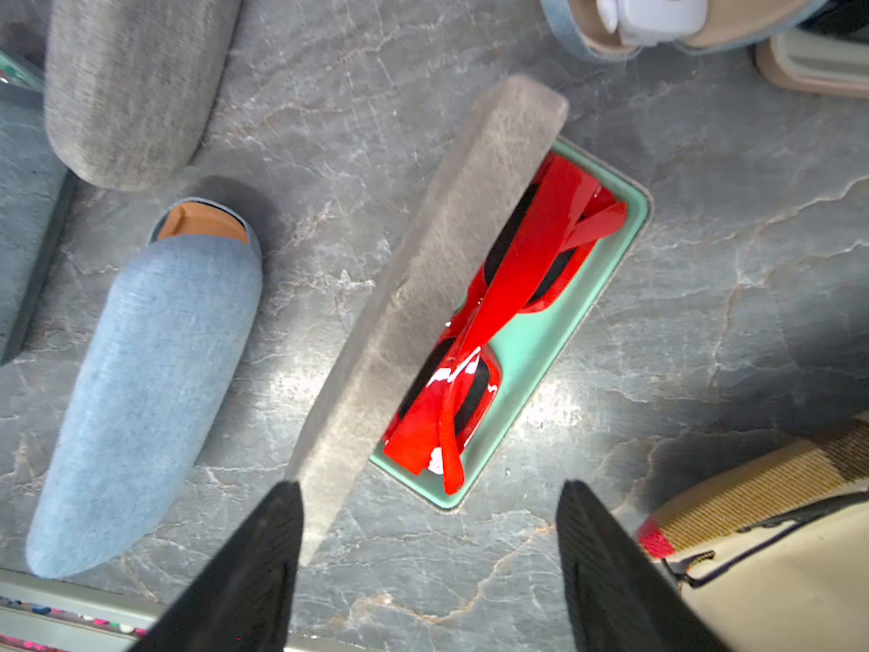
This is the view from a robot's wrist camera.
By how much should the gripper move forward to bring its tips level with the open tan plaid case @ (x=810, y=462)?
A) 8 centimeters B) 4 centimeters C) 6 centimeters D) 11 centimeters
B
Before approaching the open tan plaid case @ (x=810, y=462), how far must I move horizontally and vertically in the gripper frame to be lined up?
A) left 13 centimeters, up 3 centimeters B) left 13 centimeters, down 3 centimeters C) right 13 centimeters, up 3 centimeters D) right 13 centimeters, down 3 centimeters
D
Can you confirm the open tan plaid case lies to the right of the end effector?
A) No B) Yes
B
